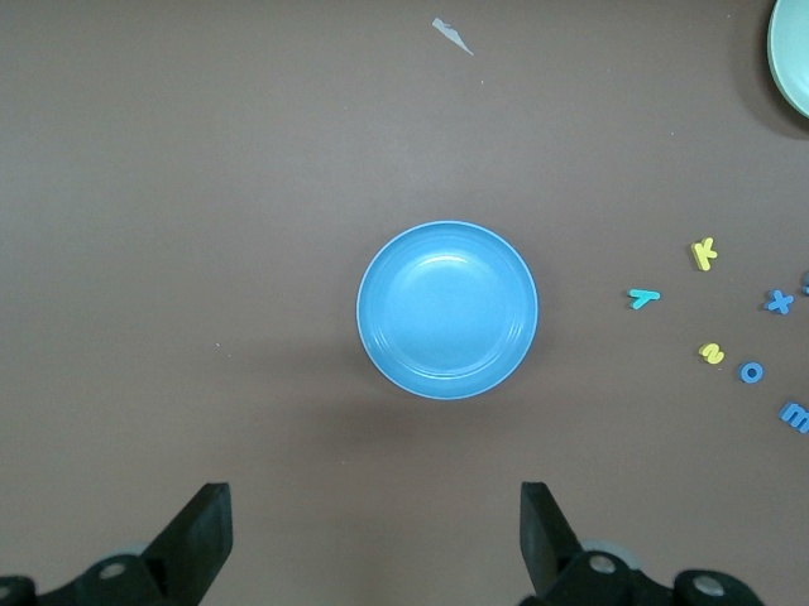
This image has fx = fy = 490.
horizontal and vertical gripper correction for the blue plate @ x=448, y=303: right by 5.4 cm, then up by 3.4 cm
the blue plate @ x=448, y=303 observed depth: 55.2 cm
